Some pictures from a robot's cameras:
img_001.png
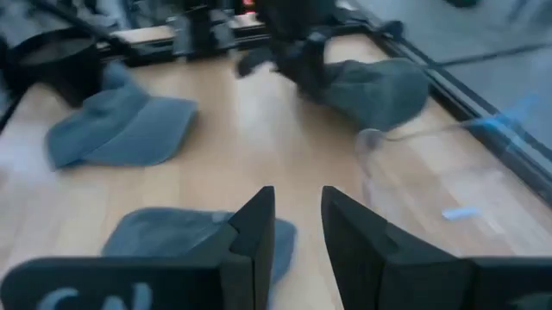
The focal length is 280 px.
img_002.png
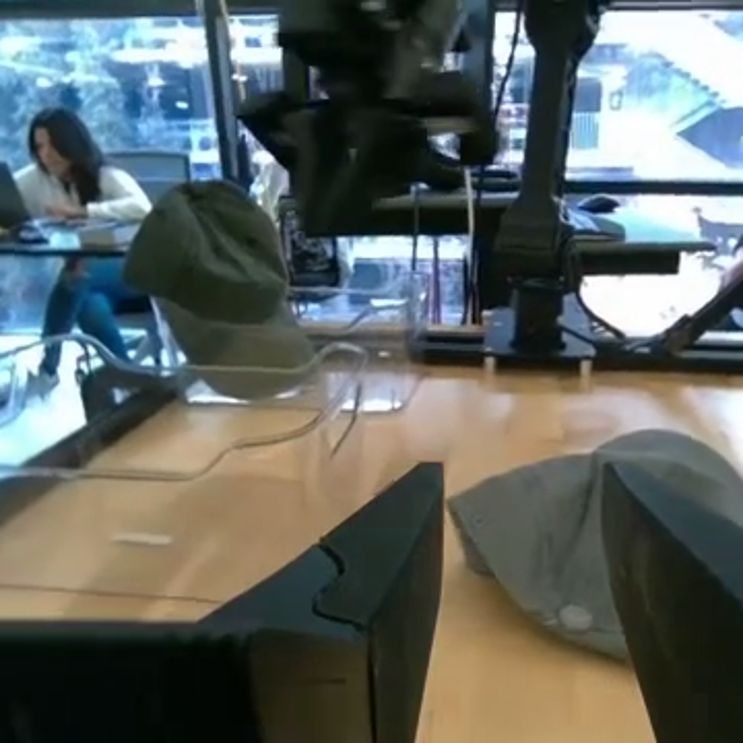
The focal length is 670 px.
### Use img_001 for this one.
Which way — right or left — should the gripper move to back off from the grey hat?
right

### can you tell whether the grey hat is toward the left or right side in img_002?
right

